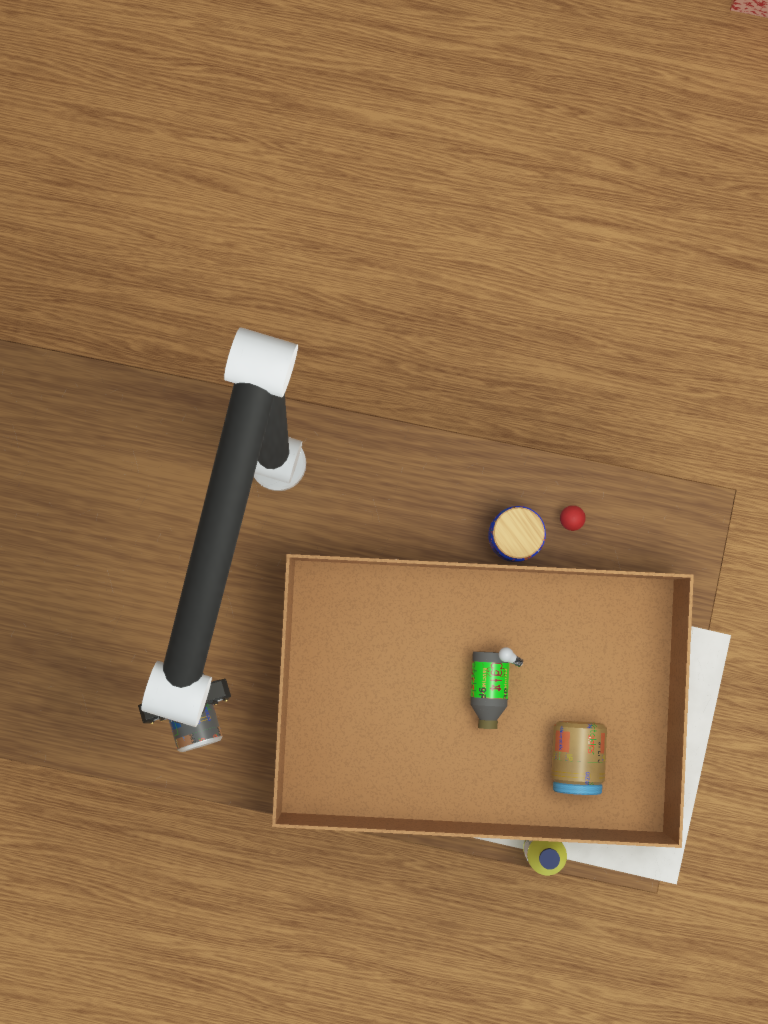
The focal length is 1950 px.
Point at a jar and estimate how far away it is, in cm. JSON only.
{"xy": [579, 757], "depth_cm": 294.3}
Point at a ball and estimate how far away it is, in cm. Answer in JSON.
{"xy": [572, 518], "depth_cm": 300.8}
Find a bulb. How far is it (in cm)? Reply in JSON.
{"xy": [510, 657], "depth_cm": 296.1}
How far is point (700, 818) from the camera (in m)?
3.87
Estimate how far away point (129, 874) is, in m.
3.87
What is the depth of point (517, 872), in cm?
386.5
